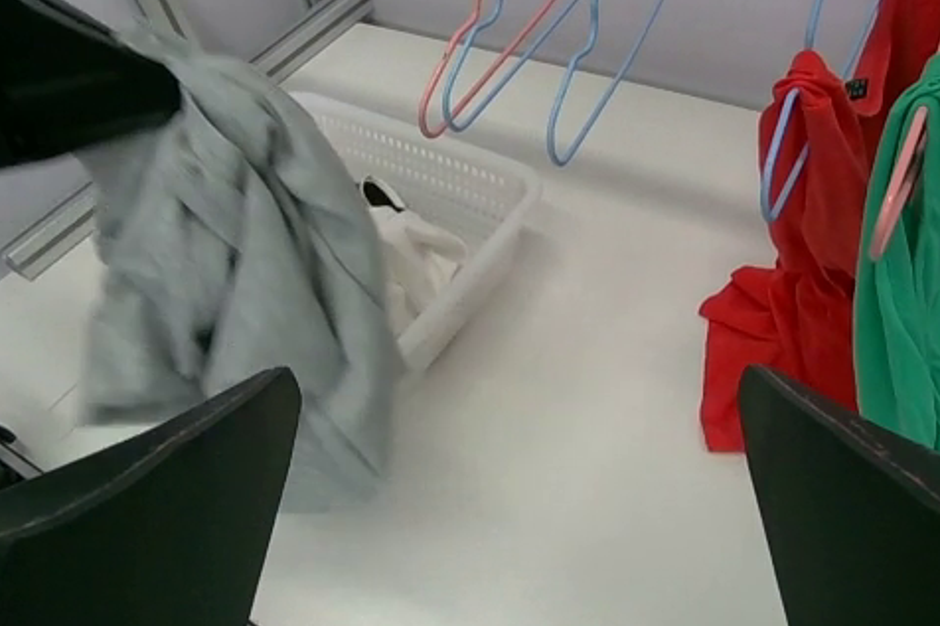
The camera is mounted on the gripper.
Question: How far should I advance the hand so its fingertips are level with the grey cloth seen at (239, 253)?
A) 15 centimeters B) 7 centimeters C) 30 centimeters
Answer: A)

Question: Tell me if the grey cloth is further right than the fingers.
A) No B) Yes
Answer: A)

